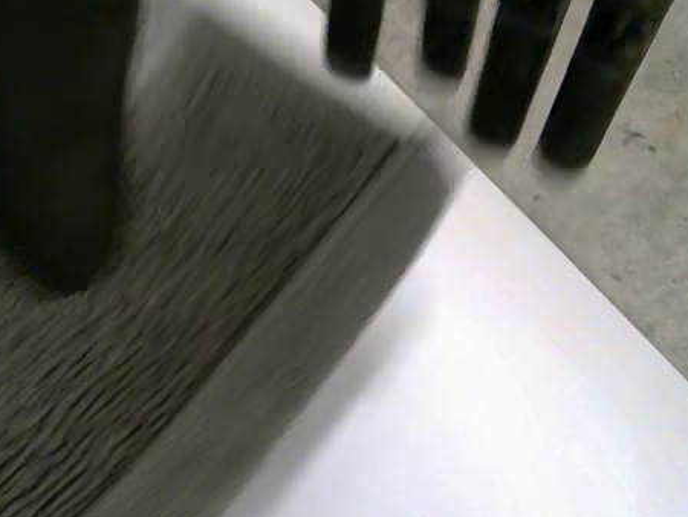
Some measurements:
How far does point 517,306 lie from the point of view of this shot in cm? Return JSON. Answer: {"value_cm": 37.9}
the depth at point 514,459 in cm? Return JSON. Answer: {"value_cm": 26.0}
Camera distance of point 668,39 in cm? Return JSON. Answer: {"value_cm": 44.2}
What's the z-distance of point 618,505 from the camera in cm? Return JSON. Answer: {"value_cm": 29.3}
